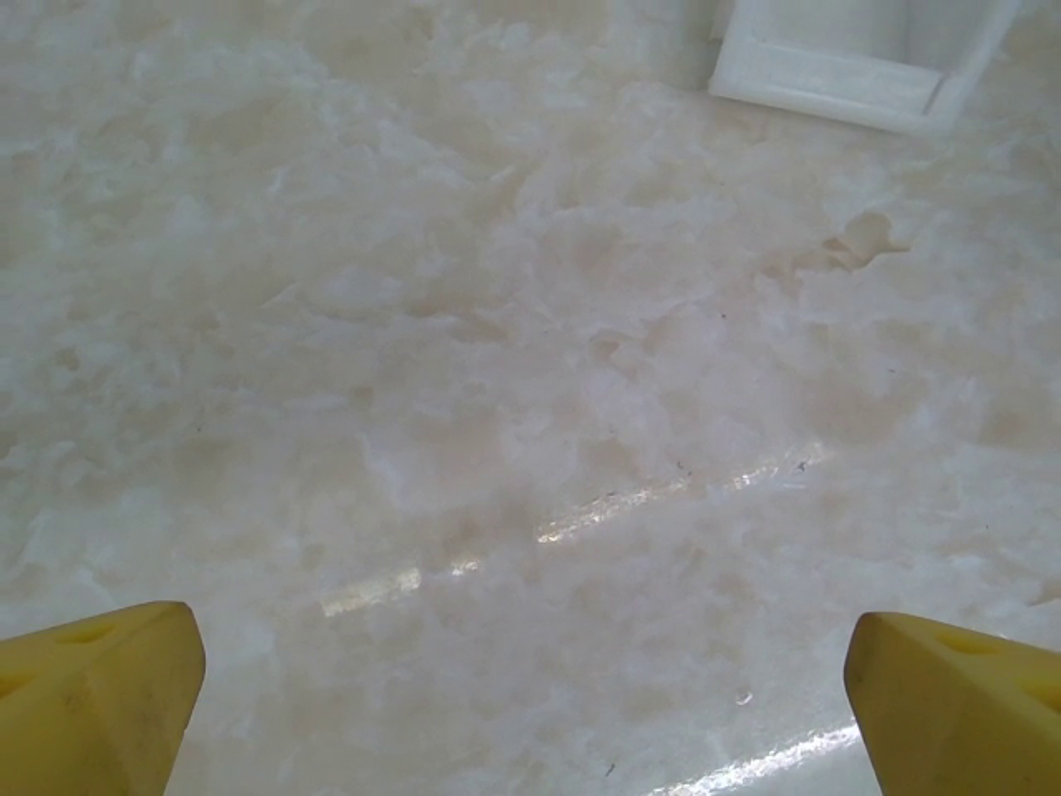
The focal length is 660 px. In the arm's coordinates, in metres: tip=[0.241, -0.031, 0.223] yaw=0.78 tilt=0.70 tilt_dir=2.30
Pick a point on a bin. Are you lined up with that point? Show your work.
Bin: at (862, 68)
Where the gripper would land if lowered vertically: (505, 589)
Gap right in the image ≈ 0.168 m
Gap up in the image ≈ 0.241 m
Image right, in the arm's axes = (cos(yaw), sin(yaw)) = (cos(0.78), sin(0.78)) = (0.711, 0.703)
Image up, in the arm's axes = (-sin(yaw), cos(yaw)) = (-0.703, 0.711)
Move = gap right × image right + gap up × image up = 0.168 × (0.711, 0.703) + 0.241 × (-0.703, 0.711) = (-0.050, 0.289) m
Target = tip + move = (0.241, -0.031) + (-0.050, 0.289) = (0.191, 0.258) m
Distance to move = √((-0.050)² + 0.289²) = 0.293 m
Lined up (within 0.02 m)? 0.293 ≥ 0.02, so no
